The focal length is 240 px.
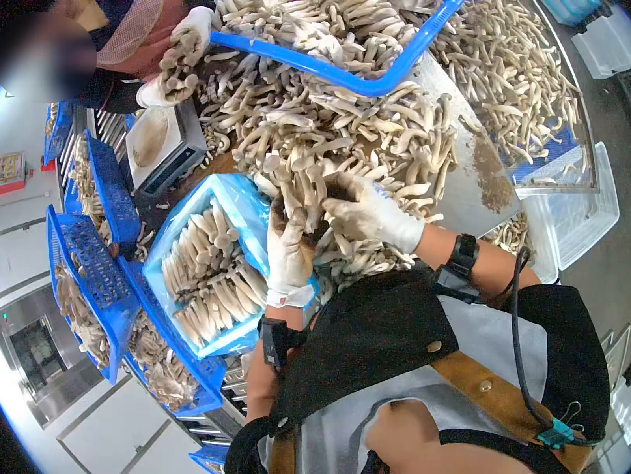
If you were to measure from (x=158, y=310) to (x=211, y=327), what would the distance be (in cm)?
19.5

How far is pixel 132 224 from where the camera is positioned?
2.338 ft

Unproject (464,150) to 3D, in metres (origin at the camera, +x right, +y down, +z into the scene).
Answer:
(0.322, -0.195, 0.436)

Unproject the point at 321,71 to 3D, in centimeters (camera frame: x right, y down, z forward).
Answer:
(0.4, -26.3, 32.2)

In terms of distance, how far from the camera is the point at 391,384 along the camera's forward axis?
19.7 cm

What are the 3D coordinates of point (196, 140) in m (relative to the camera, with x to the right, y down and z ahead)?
(-0.316, -0.251, 0.547)

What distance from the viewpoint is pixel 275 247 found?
352 mm

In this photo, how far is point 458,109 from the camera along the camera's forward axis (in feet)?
1.38

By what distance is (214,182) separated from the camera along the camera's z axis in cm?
43.6

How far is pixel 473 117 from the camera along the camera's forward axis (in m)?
0.41

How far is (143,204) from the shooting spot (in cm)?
69.6

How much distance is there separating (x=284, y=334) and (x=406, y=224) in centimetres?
22.4

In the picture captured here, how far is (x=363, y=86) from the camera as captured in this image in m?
0.32

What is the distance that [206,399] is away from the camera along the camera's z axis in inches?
23.59

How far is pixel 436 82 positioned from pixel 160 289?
33.87 inches
